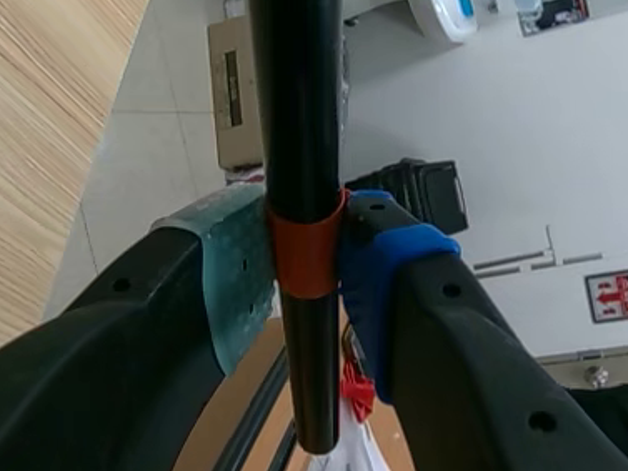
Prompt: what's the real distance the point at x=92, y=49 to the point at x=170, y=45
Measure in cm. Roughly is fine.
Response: In the real scene, the point at x=92, y=49 and the point at x=170, y=45 are separated by 142 centimeters, point to point.

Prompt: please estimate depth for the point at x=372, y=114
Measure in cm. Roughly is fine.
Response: The camera sees the point at x=372, y=114 at a depth of 229 centimeters.

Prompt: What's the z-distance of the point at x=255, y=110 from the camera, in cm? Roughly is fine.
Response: The point at x=255, y=110 lies at roughly 189 centimeters from the camera.

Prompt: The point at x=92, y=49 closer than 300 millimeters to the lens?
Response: no

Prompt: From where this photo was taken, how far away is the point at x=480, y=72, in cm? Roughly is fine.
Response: From where the picture was taken, the point at x=480, y=72 is about 213 centimeters away.

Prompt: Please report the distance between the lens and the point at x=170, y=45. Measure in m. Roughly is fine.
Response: The point at x=170, y=45 lies at roughly 1.78 meters from the camera.

